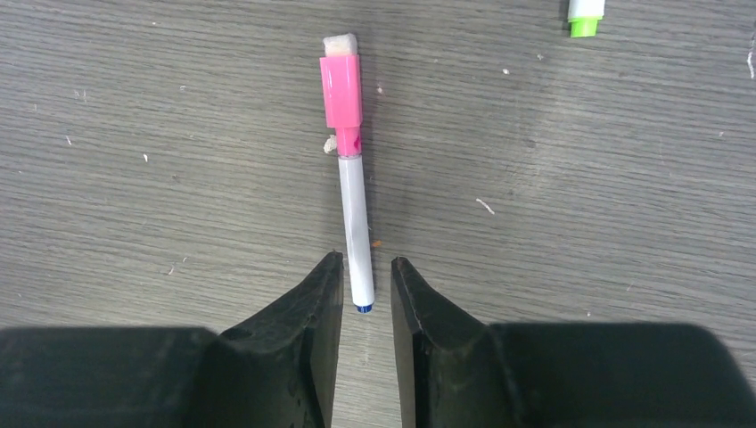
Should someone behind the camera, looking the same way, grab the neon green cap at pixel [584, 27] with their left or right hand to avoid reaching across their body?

right

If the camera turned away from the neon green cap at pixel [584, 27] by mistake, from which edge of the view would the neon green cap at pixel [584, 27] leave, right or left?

right

